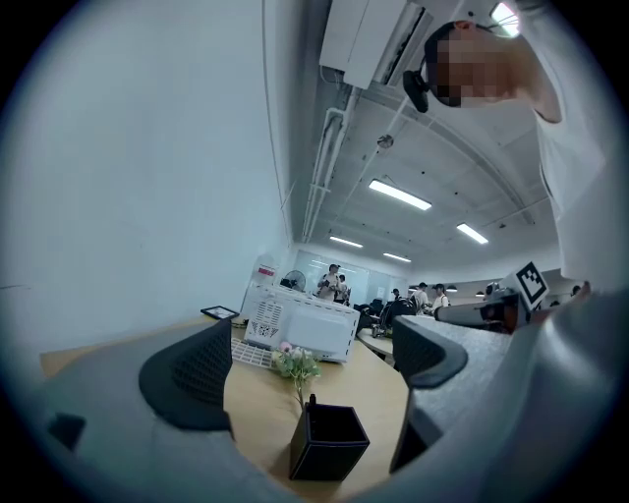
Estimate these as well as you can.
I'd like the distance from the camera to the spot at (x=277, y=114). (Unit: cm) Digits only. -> 99.0
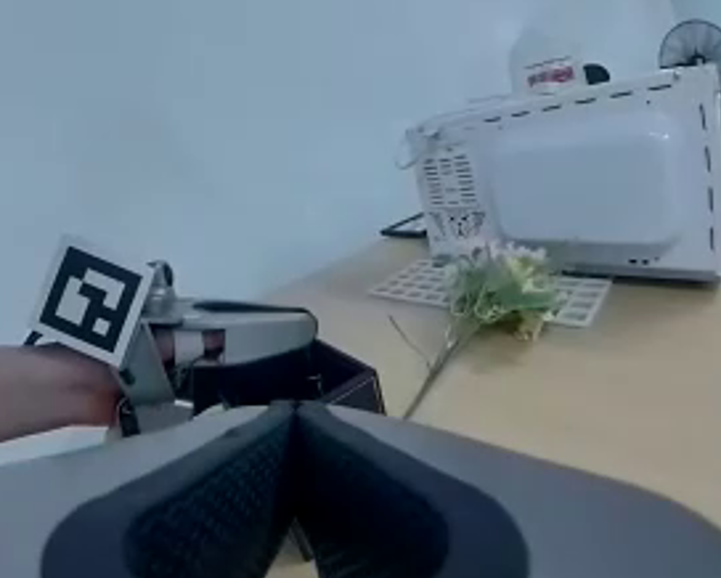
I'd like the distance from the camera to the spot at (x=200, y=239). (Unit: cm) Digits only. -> 86.3
